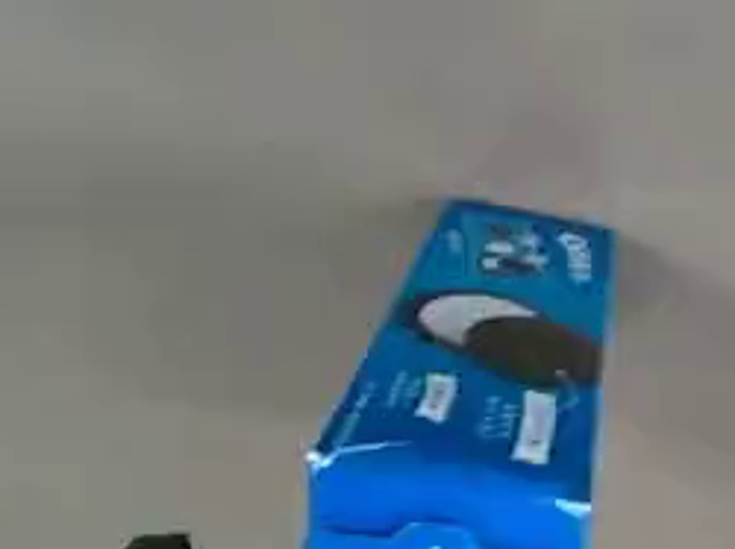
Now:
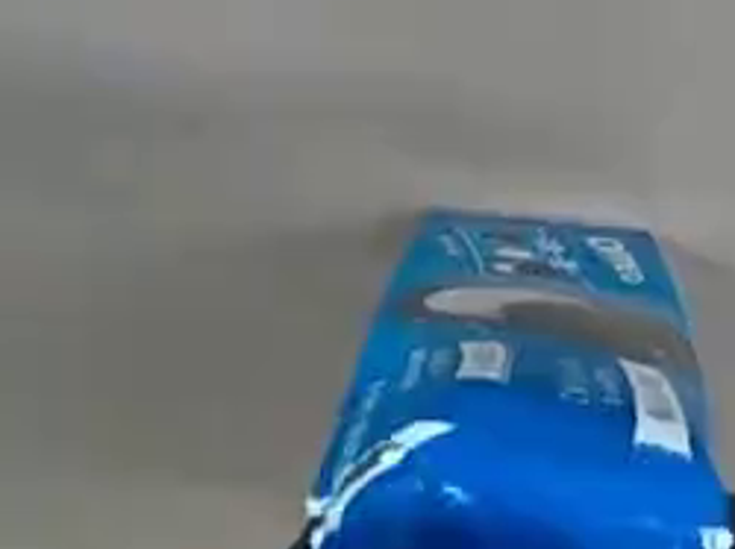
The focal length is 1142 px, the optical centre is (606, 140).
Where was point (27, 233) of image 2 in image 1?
[171, 224]
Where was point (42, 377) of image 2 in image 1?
[184, 328]
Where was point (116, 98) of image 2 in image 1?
[233, 126]
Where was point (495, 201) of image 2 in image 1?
[517, 201]
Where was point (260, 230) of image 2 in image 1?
[343, 222]
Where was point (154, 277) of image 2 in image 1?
[265, 256]
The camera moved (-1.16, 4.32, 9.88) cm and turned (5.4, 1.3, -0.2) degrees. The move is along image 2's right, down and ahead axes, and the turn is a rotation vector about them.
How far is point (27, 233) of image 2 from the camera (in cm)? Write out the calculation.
Same point in image 1: (171, 224)
Lens distortion: small
Without the rotation = (171, 224) rotated by (-5.4, -1.3, 0.2) degrees = (135, 333)
Shift in x = 135 - 27 = 108 px
Pixels from centre = 135 - 606 = -471 px
Depth = (focal length * move right - pixels from centre * move ahead) / shift = (1142 * (-1.16) - (-471) * 9.88) / 108 = (-1324.72 - (-4653.48)) / 108 = 3328.76 / 108 = 30.8 cm
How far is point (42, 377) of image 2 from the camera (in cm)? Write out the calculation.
Same point in image 1: (184, 328)
Lens distortion: small
Without the rotation = (184, 328) rotated by (-5.4, -1.3, 0.2) degrees = (144, 441)
Shift in x = 144 - 42 = 102 px
Pixels from centre = 144 - 606 = -462 px
Depth = (focal length * move right - pixels from centre * move ahead) / shift = (1142 * (-1.16) - (-462) * 9.88) / 102 = (-1324.72 - (-4564.56)) / 102 = 3239.84 / 102 = 31.8 cm
